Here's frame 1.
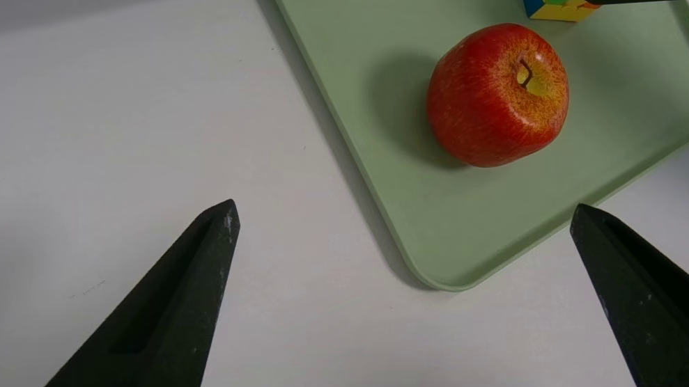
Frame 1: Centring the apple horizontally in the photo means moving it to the left.
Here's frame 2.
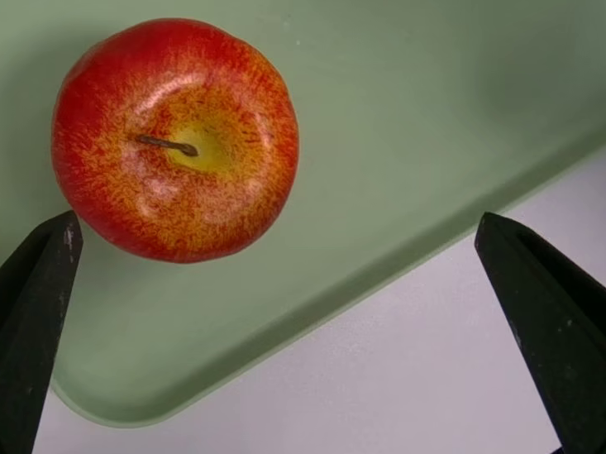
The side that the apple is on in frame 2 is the left.
